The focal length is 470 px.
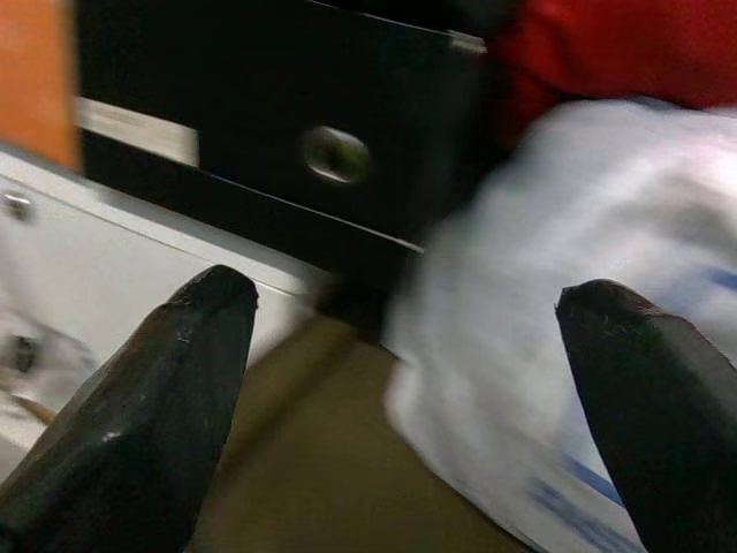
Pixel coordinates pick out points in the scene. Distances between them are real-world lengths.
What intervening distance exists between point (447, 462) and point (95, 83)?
0.261m

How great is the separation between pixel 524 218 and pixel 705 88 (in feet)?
0.401

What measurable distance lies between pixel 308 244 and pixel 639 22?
20.1 centimetres

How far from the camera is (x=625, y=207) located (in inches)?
7.33

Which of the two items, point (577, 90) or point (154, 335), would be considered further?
point (577, 90)

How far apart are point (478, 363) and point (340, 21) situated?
0.488ft

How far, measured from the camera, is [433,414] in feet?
0.741

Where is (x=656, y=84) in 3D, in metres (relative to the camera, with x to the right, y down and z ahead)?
(0.154, -0.099, 0.250)

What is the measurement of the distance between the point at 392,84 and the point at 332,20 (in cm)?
3.3

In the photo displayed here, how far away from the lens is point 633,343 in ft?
0.245

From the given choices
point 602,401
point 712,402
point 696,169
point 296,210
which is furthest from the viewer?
point 296,210

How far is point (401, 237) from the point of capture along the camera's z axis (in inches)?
8.51

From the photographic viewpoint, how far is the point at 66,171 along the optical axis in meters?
0.290

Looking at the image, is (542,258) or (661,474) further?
(542,258)

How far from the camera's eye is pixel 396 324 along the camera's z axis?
290mm

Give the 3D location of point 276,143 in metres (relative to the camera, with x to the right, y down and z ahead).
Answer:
(-0.042, -0.058, 0.214)

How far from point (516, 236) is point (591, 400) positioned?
13.0cm

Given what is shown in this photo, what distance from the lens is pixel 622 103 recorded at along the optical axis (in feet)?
0.767

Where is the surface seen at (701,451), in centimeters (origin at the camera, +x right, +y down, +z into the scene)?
(4.3, 2.3, 6.0)

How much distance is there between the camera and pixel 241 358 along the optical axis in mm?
91

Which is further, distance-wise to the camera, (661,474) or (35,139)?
(35,139)

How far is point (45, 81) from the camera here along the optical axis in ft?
0.850

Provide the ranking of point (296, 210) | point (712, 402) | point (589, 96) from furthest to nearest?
point (589, 96)
point (296, 210)
point (712, 402)
